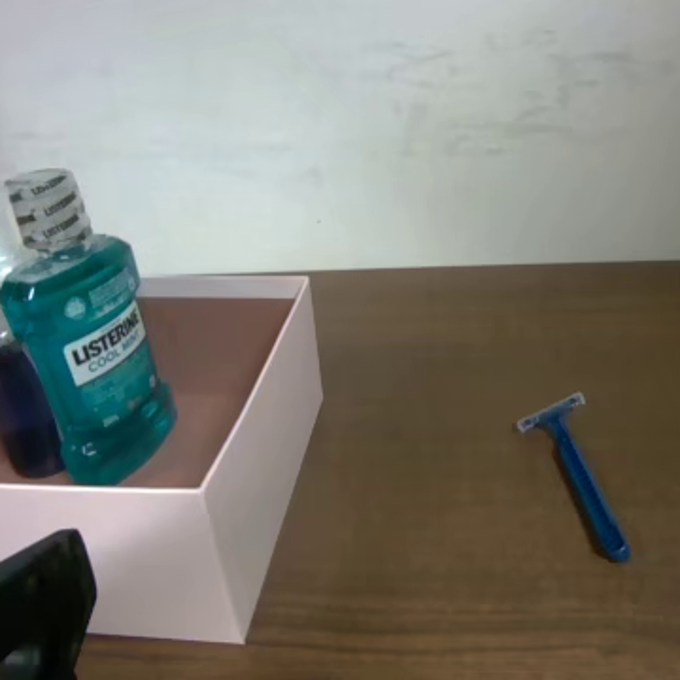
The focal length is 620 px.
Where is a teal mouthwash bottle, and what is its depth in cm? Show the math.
Location: (70, 305)
Edges: (23, 341), (138, 309)
Size in the image = √((138 - 23)² + (341 - 309)²) = 119 px
Actual size ≈ 5.8 cm
Depth = focal length · actual size / size in the image = 620 · 5.8 / 119 = 30.2 cm
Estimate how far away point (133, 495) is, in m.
0.22
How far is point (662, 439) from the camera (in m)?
0.38
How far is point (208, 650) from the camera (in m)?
0.26
